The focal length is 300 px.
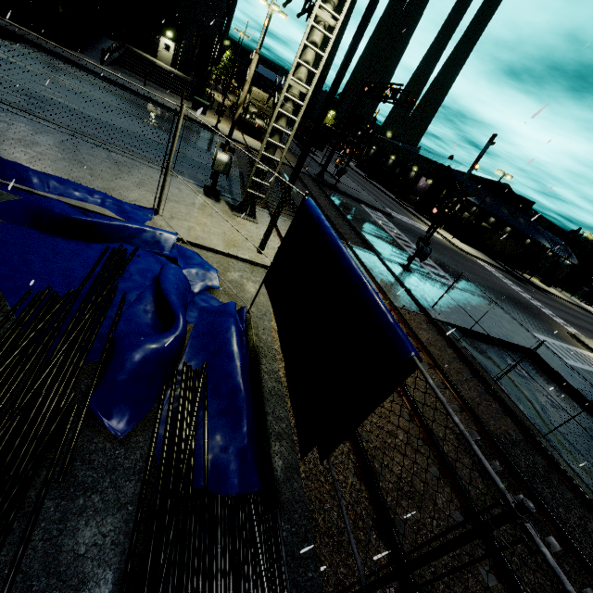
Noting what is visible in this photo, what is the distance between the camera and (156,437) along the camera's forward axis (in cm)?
399

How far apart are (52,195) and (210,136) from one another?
60.9 ft

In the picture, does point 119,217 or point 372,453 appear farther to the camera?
point 119,217

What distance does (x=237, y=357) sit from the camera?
216 inches

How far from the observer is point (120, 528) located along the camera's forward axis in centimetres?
327

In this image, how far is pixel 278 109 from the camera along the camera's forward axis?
32.0 ft

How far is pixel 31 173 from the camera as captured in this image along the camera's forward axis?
716 centimetres

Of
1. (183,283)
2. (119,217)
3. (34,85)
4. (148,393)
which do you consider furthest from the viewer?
(34,85)

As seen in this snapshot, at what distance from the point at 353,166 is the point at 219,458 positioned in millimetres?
75944

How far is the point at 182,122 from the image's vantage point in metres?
22.3

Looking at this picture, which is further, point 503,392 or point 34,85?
point 34,85

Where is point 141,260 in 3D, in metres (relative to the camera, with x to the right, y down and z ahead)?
(-3.56, -0.82, 6.79)

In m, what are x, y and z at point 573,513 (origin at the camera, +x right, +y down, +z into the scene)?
(6.28, 4.93, 6.73)

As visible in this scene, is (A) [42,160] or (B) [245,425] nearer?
(B) [245,425]

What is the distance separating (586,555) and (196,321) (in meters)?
9.15

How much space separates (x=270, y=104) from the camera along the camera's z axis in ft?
98.3

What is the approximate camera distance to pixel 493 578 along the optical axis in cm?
458

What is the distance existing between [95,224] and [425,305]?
1275cm

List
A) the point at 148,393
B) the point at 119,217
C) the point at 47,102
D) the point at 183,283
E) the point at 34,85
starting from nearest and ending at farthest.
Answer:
the point at 148,393 < the point at 183,283 < the point at 119,217 < the point at 47,102 < the point at 34,85

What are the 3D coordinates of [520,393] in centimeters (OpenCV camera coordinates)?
(852, 369, 1129)

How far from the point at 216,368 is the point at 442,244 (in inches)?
1426

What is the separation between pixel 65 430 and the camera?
12.1 ft

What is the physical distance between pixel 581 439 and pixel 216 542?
46.4ft
